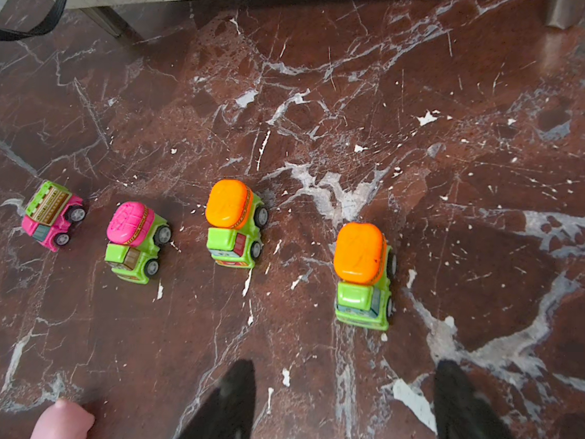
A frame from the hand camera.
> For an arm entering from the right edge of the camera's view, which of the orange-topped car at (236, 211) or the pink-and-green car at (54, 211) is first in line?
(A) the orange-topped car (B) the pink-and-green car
A
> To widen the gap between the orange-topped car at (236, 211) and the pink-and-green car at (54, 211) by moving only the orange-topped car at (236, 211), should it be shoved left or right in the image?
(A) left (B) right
B
